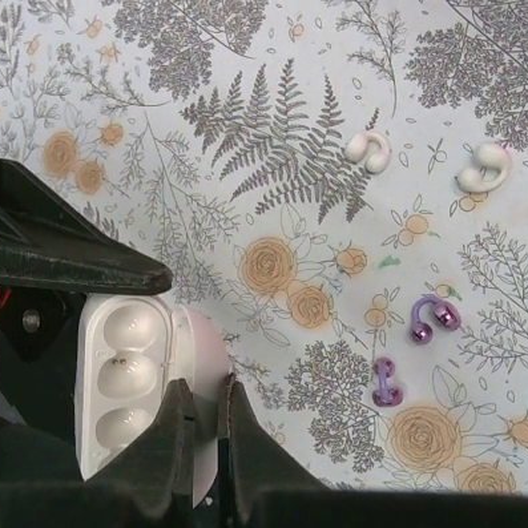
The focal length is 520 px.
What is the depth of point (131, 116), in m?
0.410
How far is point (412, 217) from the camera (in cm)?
31.4
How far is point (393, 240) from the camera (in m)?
0.320
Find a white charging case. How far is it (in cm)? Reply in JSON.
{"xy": [138, 346], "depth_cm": 14.8}
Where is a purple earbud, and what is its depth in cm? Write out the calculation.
Pixel: (387, 395)
Edge pixels: (387, 358), (387, 406)
Apparent size = 406 − 358 = 48 px
True size ≈ 2.9 cm
Distance from the camera = focal length × true size ÷ apparent size = 520 × 2.9 ÷ 48 = 31.4 cm
